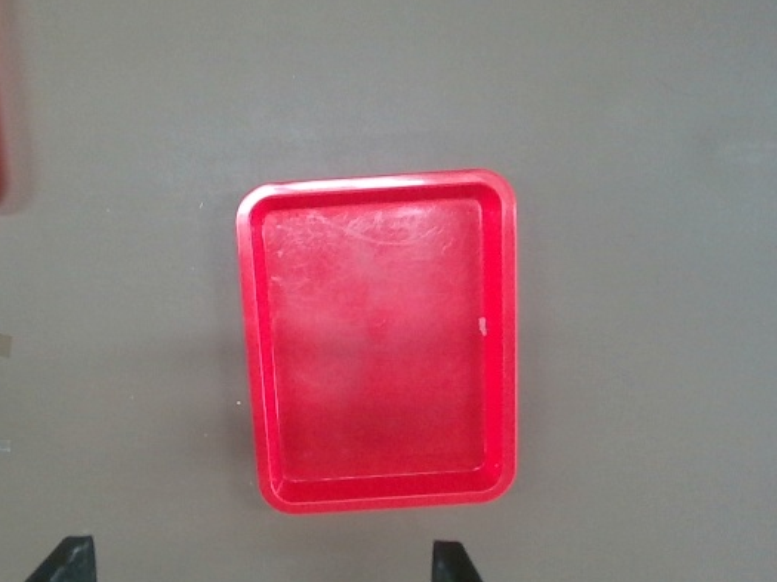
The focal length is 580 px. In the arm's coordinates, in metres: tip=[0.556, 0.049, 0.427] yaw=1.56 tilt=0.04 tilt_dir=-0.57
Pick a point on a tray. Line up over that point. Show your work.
Tray: at (381, 282)
Where the gripper would land: (300, 340)
Offset right in the image ≈ 0.082 m
Offset up in the image ≈ 0.059 m
Image right, in the arm's axes = (cos(yaw), sin(yaw)) = (cos(1.56), sin(1.56)) = (0.011, 1.000)
Image up, in the arm's axes = (-sin(yaw), cos(yaw)) = (-1.000, 0.011)
Move = offset right × image right + offset up × image up = 0.082 × (0.011, 1.000) + 0.059 × (-1.000, 0.011) = (-0.058, 0.083) m
New position = tip + move = (0.556, 0.049) + (-0.058, 0.083) = (0.498, 0.132) m
Length of the move = √((-0.058)² + 0.083²) = 0.101 m
Lined up to begin with (within 0.02 m)? 0.101 ≥ 0.02, so no
